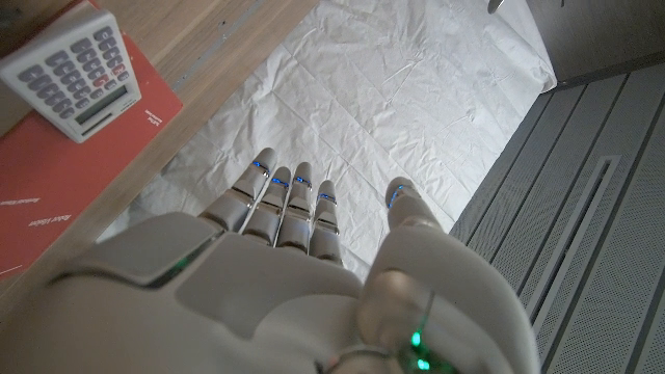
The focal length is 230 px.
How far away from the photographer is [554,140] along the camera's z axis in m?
1.653

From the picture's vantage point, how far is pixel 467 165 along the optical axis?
34.92 inches

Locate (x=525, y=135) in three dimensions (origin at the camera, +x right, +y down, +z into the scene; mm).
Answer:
(1589, -424, 1856)

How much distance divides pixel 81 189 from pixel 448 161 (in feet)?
3.072

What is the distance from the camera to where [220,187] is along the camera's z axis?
1.889ft

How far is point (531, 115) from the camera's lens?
1.942m

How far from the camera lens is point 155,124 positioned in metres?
0.259

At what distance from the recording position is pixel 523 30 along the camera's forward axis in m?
0.954

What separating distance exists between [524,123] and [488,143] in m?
1.476

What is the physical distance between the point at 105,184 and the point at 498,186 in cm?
212.1

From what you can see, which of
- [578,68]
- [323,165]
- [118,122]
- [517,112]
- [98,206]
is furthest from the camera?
[578,68]

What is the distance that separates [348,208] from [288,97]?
1.150 ft

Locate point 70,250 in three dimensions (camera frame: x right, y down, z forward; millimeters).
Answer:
(-493, 103, 440)

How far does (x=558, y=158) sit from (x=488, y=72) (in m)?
1.152

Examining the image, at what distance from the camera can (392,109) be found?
2.480 feet

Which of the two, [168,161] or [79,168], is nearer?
[79,168]

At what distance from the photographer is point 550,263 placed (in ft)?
3.979

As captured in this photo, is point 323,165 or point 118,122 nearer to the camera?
point 118,122

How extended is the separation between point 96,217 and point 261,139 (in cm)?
35.8

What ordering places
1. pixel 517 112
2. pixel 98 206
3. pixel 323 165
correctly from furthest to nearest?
1. pixel 517 112
2. pixel 323 165
3. pixel 98 206

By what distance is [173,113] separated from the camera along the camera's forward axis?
10.93 inches

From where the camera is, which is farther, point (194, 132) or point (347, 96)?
point (347, 96)

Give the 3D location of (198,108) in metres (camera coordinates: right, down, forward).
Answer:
(-0.259, -0.156, 0.463)
